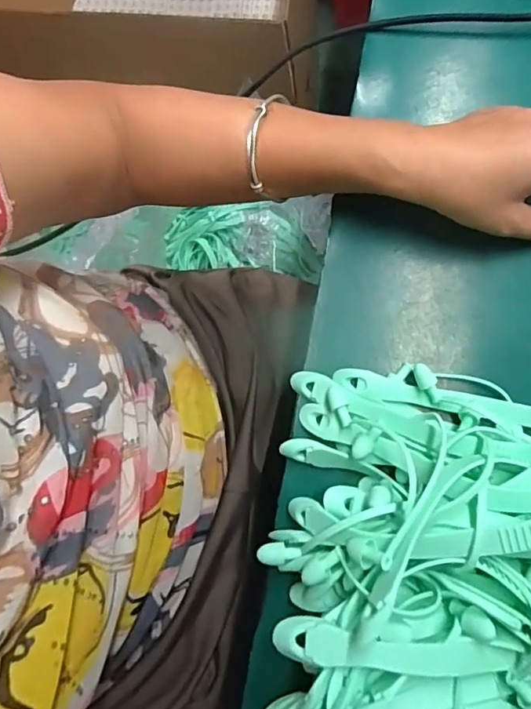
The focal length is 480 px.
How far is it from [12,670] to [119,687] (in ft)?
0.689

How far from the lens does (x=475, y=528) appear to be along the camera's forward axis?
223mm

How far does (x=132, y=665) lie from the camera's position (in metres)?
0.413

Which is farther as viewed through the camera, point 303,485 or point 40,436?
point 303,485

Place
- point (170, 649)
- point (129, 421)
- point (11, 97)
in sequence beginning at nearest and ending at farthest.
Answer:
point (11, 97) → point (129, 421) → point (170, 649)

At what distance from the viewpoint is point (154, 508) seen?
353 mm

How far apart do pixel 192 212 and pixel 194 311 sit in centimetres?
43.1

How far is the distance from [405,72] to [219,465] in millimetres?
351

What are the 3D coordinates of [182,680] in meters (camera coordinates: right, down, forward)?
(-0.056, 0.235, 0.423)

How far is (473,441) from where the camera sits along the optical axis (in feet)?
0.823

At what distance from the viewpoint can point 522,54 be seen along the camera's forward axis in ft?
1.006

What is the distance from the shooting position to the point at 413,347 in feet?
0.960

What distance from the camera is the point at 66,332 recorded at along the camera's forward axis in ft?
0.957

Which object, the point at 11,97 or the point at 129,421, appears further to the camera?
the point at 129,421

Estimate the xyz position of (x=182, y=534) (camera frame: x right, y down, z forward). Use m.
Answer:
(-0.053, 0.119, 0.377)

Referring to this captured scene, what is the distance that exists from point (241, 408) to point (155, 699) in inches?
8.65

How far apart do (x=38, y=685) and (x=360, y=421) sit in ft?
0.594

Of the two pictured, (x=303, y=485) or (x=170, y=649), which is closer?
(x=303, y=485)

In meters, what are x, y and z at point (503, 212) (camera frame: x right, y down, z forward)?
(0.135, -0.081, 0.247)

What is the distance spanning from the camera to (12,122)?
229 mm

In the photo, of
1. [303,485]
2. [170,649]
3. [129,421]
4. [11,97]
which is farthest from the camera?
[170,649]

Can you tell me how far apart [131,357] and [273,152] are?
7.22 inches

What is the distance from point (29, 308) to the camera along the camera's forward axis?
0.286 meters
